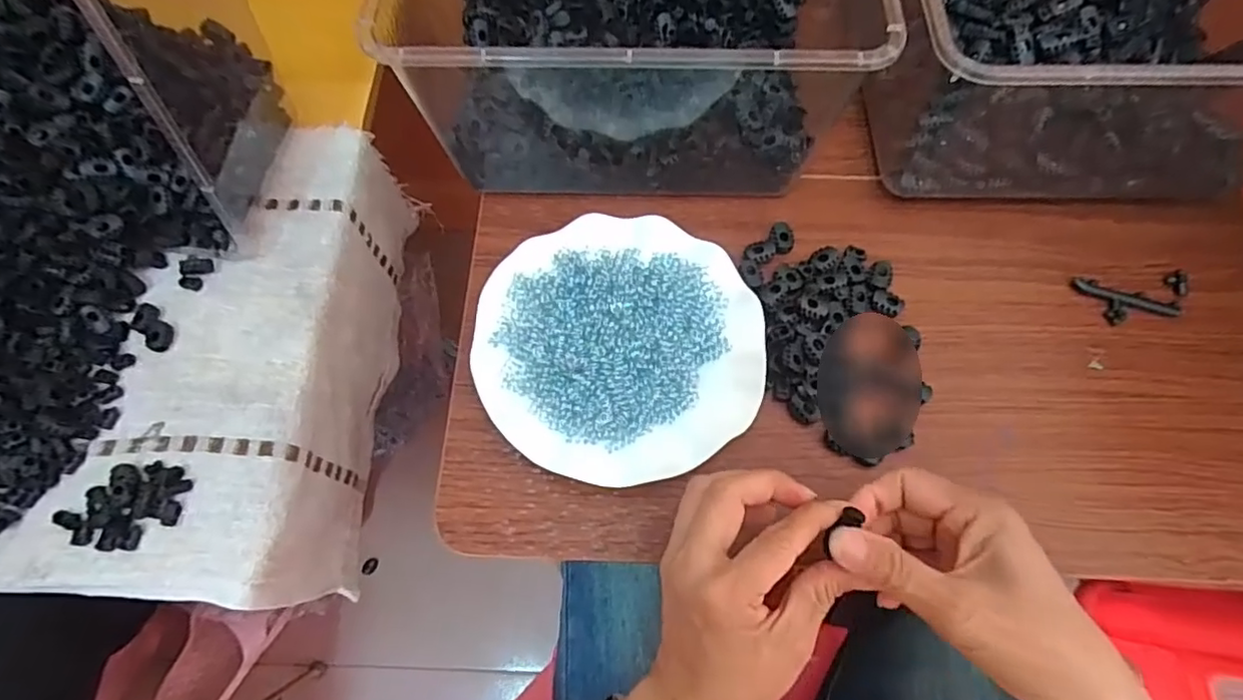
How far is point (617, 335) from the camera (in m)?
0.381
